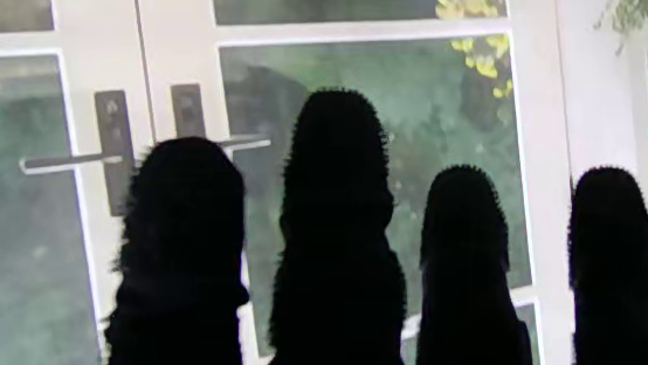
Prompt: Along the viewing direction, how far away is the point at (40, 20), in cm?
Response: roughly 38.4cm

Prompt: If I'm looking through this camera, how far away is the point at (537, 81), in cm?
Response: roughly 46.9cm

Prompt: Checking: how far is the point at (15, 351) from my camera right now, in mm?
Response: roughly 388mm

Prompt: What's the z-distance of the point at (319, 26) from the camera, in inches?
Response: roughly 16.7in

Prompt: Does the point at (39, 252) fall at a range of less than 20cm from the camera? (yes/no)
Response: no

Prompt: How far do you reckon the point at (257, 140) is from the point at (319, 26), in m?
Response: roughly 0.086m

